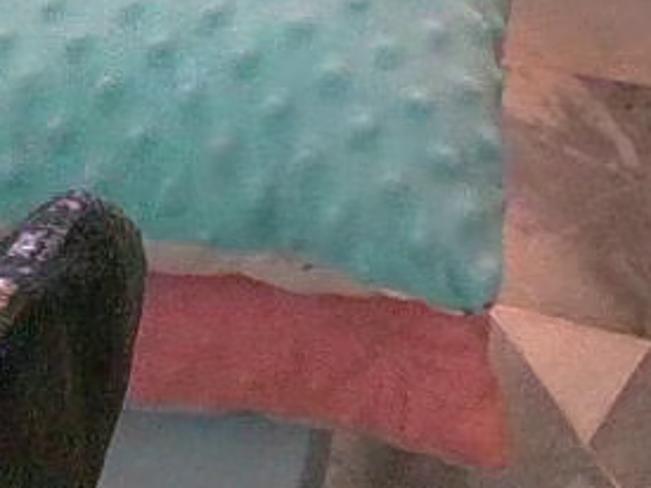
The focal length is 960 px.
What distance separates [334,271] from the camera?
0.985 ft

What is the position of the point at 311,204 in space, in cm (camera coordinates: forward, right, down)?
(29.3, -0.3, -1.1)

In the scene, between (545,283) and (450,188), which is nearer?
(450,188)

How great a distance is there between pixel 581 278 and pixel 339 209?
0.58 meters

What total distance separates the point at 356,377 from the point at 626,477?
0.44m

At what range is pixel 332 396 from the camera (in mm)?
353

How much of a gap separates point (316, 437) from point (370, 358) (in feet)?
0.30

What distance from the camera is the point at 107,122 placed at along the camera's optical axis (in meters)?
0.30

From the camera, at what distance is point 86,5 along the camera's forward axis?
31.4 cm

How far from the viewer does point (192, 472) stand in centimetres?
41.0

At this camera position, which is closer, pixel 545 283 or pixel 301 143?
pixel 301 143

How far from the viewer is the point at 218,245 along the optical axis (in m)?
0.30

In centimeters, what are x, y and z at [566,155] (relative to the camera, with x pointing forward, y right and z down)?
(91.4, 23.7, -8.5)

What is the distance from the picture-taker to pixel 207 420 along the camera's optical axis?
0.41 metres

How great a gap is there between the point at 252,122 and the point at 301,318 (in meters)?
0.08

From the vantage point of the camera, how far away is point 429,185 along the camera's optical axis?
29.0 centimetres

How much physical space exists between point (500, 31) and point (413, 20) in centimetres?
4.2

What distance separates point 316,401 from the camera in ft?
1.17

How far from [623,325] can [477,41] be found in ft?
1.75

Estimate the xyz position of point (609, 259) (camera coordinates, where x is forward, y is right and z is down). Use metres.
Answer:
(0.832, 0.253, 0.015)
